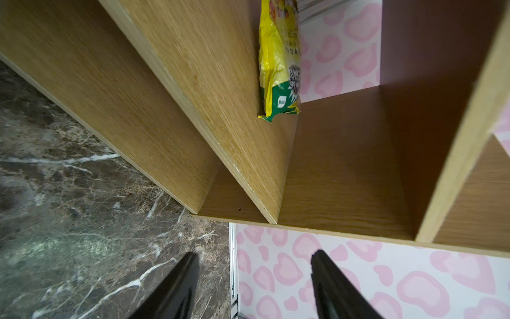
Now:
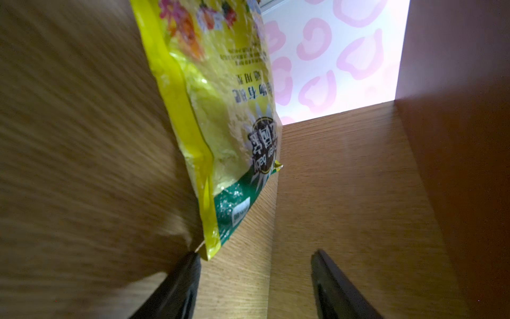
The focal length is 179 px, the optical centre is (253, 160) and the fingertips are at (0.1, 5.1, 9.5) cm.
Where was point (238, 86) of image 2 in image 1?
[286, 45]
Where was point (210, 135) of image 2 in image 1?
[275, 56]
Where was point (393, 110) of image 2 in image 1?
[378, 91]
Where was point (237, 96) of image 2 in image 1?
[284, 47]
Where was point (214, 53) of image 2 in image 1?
[279, 28]
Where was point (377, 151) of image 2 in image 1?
[363, 112]
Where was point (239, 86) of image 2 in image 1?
[287, 46]
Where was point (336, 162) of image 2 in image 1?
[336, 120]
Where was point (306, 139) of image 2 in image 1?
[317, 109]
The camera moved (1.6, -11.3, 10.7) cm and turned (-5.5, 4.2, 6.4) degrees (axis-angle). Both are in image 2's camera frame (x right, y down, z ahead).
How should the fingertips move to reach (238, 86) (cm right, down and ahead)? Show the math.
In image 1: (286, 45)
Lens distortion: small, but non-square pixels can throw off triangulation
Depth by eye ≈ 8.9 cm
Right of the camera ≈ -0.7 cm
Down from the camera ≈ -3.4 cm
From the fingertips = (right, down, depth) - fingertips = (-0.7, -3.4, 8.9) - (0.1, 5.1, 9.5) = (-0.8, -8.5, -0.6) cm
Would the fingertips close on that exact spot? no
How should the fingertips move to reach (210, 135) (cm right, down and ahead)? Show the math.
In image 1: (275, 56)
Lens distortion: small, but non-square pixels can throw off triangulation
Depth by eye ≈ 7.7 cm
Right of the camera = (x - centre x) × depth / focal length = (210 - 253) × 7.7 / 179 = -1.8 cm
Down from the camera = (y - centre y) × depth / focal length = (135 - 160) × 7.7 / 179 = -1.1 cm
From the fingertips = (right, down, depth) - fingertips = (-1.8, -1.1, 7.7) - (0.1, 5.1, 9.5) = (-1.9, -6.2, -1.8) cm
Would the fingertips close on that exact spot? no
